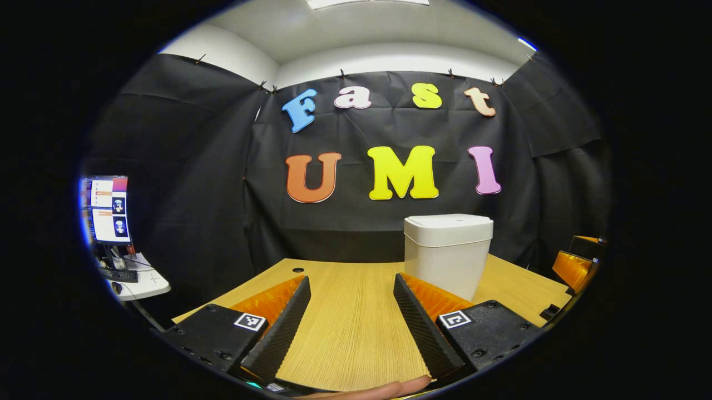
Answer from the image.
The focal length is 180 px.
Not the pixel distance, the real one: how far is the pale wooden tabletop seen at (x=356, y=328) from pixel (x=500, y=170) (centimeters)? 101.4 cm
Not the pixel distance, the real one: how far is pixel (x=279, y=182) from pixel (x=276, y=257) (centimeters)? 44.6 cm
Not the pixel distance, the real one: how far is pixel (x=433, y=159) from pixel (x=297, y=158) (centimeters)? 68.4 cm
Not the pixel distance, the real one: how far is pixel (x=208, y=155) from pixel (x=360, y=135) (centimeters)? 76.8 cm
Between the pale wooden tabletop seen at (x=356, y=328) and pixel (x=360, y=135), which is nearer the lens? the pale wooden tabletop seen at (x=356, y=328)
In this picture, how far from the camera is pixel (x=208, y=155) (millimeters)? 599 mm
